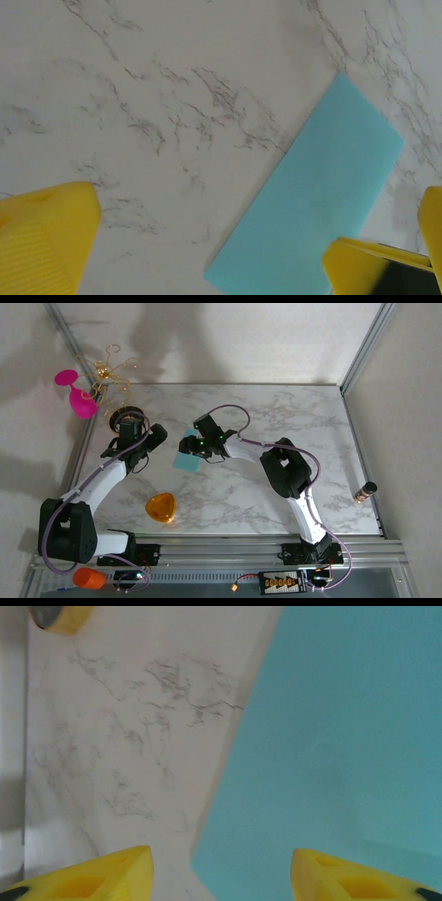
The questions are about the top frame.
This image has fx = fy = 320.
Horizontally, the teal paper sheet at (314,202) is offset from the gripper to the right.
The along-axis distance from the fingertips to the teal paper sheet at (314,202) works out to 11.7 cm.
